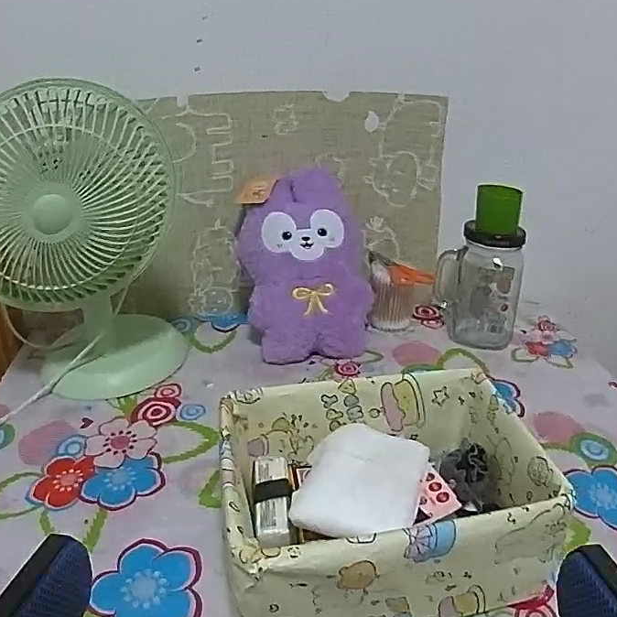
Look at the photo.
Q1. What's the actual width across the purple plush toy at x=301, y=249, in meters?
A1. Roughly 0.130 meters

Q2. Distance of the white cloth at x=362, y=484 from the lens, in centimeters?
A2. Roughly 33.0 centimeters

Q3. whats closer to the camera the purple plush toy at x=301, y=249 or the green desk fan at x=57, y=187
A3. The green desk fan

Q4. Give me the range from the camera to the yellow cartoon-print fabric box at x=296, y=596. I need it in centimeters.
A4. Roughly 27.7 centimeters

